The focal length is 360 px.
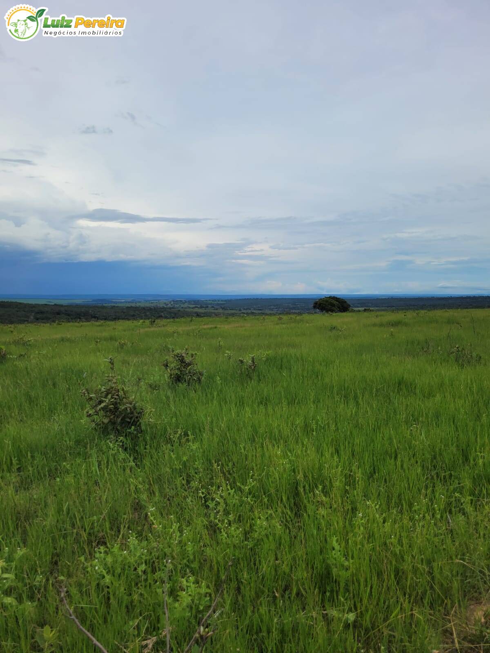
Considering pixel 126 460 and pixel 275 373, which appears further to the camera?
pixel 275 373

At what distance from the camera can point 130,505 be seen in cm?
304

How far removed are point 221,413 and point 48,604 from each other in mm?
2936

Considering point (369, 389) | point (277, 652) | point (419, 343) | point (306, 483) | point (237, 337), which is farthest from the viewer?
point (237, 337)

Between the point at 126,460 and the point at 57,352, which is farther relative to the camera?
the point at 57,352

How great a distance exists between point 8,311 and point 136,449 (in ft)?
203

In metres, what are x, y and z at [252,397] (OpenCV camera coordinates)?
(0.11, 1.13, 5.73)

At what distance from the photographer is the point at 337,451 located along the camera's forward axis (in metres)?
3.88

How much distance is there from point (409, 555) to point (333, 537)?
0.52m

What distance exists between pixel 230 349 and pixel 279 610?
9177mm

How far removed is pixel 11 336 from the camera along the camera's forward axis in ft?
56.7

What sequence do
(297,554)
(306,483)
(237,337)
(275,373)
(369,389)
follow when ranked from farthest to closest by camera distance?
(237,337) → (275,373) → (369,389) → (306,483) → (297,554)

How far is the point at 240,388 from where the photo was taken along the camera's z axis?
630 cm

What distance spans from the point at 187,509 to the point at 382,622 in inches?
60.2

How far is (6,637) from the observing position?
6.56 ft

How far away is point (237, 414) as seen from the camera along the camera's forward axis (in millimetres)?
4941

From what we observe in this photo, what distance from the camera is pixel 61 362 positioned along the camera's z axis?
905 centimetres

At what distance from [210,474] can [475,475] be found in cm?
248

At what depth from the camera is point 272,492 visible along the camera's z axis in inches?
123

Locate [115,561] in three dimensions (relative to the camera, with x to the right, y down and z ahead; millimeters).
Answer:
(-865, 1571, 2393)

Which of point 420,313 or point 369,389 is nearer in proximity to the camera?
point 369,389

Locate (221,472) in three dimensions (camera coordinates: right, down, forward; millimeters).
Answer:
(-233, 1455, 3564)

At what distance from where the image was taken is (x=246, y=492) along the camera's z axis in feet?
10.0
